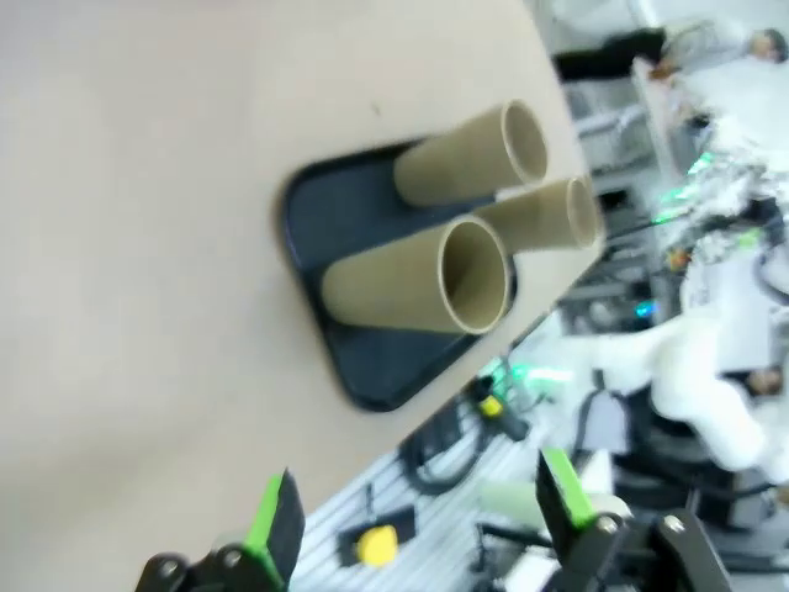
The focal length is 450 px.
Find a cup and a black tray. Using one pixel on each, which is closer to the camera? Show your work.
Cup: pixel (497, 151), depth ≈ 38.7 cm
Black tray: pixel (343, 209), depth ≈ 43.8 cm
Comparison: 38.7 < 43.8
Closer: cup
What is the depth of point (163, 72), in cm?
31.2
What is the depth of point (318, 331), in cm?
41.9
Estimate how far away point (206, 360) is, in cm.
34.2
